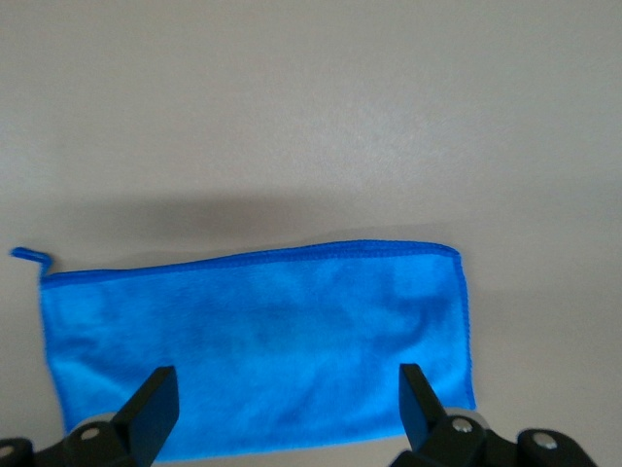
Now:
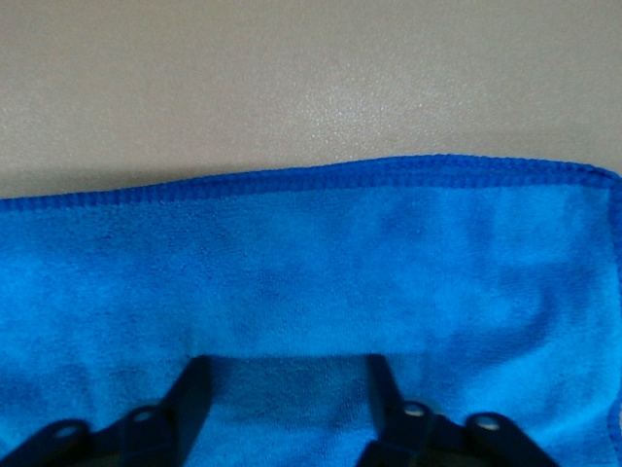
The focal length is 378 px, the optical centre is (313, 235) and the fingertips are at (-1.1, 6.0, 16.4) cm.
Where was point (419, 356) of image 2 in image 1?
[358, 349]
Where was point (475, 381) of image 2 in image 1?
[387, 362]
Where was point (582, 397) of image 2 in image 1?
[445, 369]
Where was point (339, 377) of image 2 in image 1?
[313, 361]
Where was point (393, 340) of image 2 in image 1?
[343, 340]
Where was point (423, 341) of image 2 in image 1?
[360, 341]
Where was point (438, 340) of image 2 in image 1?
[368, 339]
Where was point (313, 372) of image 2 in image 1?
[298, 359]
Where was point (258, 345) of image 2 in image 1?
[268, 344]
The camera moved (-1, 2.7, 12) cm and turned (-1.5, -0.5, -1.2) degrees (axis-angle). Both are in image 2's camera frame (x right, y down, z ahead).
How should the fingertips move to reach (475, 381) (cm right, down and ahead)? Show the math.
In image 1: (387, 362)
Lens distortion: small
Corrected for the turn = (387, 362) rotated by (1.5, 0.5, 1.2) degrees = (387, 353)
Shift in x = 387 − 475 = -88 px
Pixels from centre = 387 − 313 = 74 px
Depth = (focal length × move right − pixels from centre × move ahead) / shift = (378 × (-1) − 74 × 12) / (-88) = (-378 − 888) / (-88) = -1266 / (-88) = 14.4 cm
Right of the camera ≈ 6.3 cm
Down from the camera ≈ 5.7 cm
Offset = (right, down, depth) − fingertips = (6.3, 5.7, 14.4) − (-1.1, 6.0, 16.4) = (7.4, -0.3, -2.0) cm
Would the fingertips close on that exact spot? no
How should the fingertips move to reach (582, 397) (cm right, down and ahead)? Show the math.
In image 1: (445, 369)
Lens distortion: small
Corrected for the turn = (445, 369) rotated by (1.5, 0.5, 1.2) degrees = (445, 361)
Shift in x = 445 − 582 = -137 px
Pixels from centre = 445 − 313 = 132 px
Depth = (focal length × move right − pixels from centre × move ahead) / shift = (378 × (-1) − 132 × 12) / (-137) = (-378 − 1584) / (-137) = -1962 / (-137) = 14.3 cm
Right of the camera = (x − centre x) × depth / focal length = (582 − 313) × 14.3 / 378 = 10.2 cm
Down from the camera = (y − centre y) × depth / focal length = (397 − 235) × 14.3 / 378 = 6.1 cm
Offset = (right, down, depth) − fingertips = (10.2, 6.1, 14.3) − (-1.1, 6.0, 16.4) = (11.3, 0.1, -2.1) cm
Would the fingertips close on that exact spot? no
